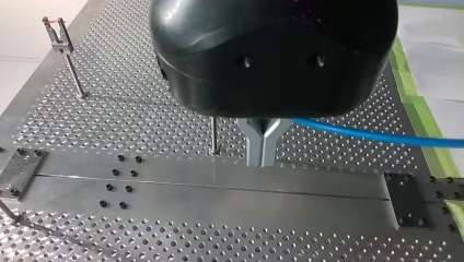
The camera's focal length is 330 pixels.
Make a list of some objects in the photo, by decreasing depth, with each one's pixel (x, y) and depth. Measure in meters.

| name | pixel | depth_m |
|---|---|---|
| thin metal post | [82, 94] | 0.673 |
| thin metal post | [215, 150] | 0.589 |
| gray metal bracket | [15, 178] | 0.536 |
| thin metal post | [2, 205] | 0.463 |

